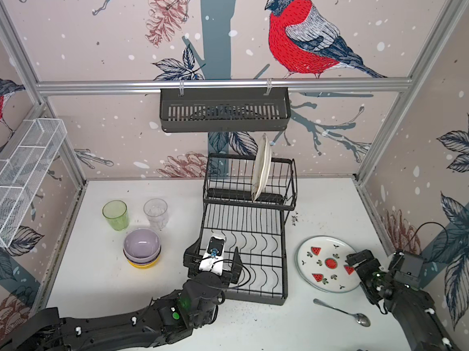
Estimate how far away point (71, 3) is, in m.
0.791
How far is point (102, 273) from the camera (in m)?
0.966
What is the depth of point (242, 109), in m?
1.081
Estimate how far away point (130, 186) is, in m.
1.230
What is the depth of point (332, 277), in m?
0.927
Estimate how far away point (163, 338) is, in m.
0.549
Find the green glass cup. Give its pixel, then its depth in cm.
(115, 211), 102.7 cm
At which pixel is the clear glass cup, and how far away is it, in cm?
(155, 209), 108.5 cm
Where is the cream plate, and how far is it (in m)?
(262, 172), 0.766 m
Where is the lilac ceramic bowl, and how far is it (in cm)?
(143, 246), 95.2 cm
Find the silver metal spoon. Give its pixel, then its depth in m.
(363, 319), 0.867 m
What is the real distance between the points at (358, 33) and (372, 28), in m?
0.037
